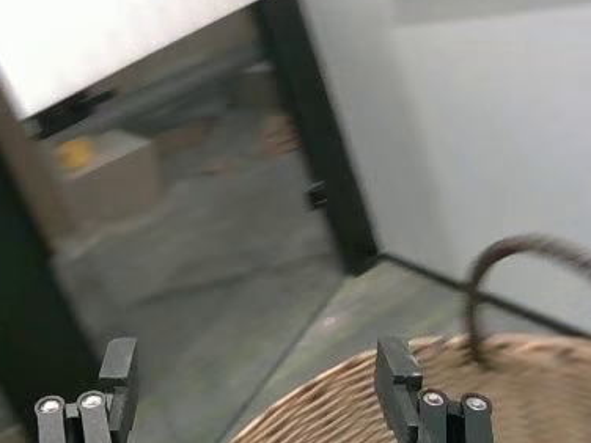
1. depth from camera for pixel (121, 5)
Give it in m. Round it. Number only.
1.4
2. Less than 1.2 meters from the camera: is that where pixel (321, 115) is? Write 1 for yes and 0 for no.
0
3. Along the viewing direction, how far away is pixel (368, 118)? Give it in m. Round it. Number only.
1.9
